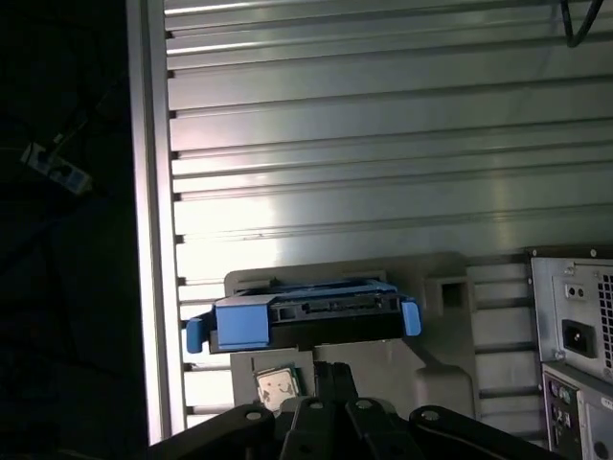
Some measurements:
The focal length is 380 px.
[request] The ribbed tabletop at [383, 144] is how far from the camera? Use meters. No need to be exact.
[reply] about 0.35 meters
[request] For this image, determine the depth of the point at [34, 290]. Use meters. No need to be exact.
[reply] about 1.15 meters
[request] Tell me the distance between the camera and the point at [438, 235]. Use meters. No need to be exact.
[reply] about 0.35 meters
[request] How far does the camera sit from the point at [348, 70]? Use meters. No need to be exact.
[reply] about 0.36 meters
